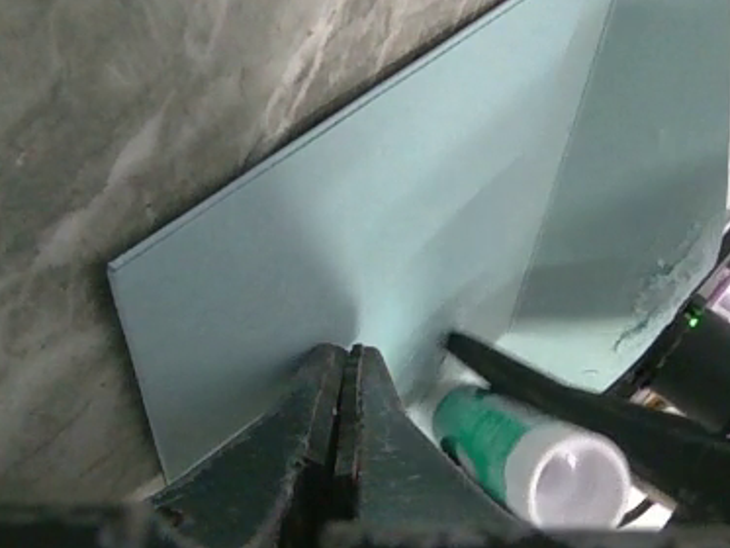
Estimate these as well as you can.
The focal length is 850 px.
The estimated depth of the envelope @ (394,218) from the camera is 13.6 cm.
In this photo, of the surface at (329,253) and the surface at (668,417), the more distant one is the surface at (668,417).
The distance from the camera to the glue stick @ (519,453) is 16.8 cm.
